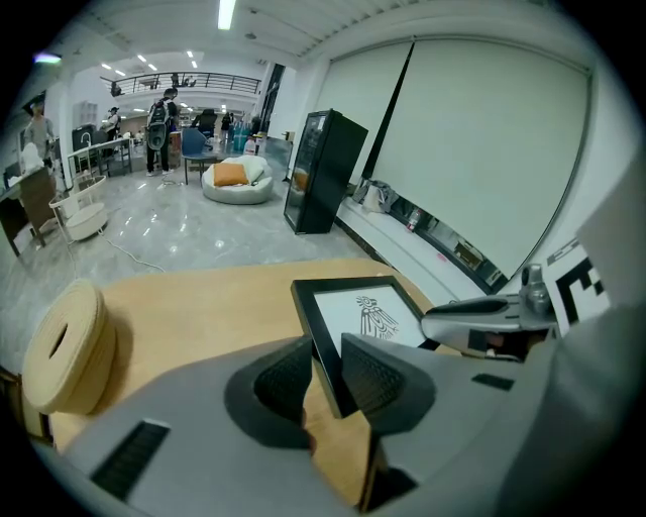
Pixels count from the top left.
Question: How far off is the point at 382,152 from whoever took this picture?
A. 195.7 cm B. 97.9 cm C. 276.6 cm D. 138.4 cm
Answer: D

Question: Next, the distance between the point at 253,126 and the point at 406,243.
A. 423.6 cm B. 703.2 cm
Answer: B

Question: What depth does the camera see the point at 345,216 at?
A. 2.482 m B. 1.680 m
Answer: B

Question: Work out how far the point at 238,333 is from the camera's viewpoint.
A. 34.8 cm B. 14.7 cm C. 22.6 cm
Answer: C

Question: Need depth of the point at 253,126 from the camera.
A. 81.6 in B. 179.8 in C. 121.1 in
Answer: B

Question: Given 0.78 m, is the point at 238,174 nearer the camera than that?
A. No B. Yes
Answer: A

